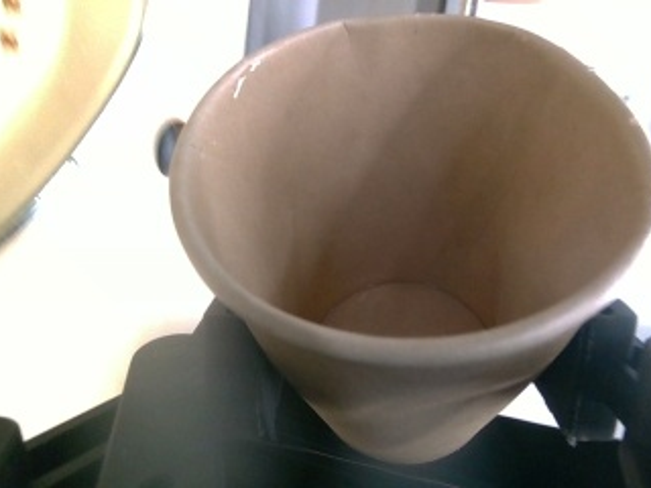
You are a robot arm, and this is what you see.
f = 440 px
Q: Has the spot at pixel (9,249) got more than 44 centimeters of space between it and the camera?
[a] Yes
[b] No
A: b
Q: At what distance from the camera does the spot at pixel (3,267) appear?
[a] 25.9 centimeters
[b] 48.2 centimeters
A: a
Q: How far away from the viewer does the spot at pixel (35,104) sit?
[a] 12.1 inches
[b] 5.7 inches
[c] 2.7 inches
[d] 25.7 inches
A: b
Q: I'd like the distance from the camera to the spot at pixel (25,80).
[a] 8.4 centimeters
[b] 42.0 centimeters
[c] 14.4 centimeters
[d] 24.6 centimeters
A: c
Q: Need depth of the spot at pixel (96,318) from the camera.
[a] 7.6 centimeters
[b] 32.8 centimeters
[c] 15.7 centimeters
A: b
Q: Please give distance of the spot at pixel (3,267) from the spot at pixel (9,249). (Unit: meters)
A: 0.011 meters
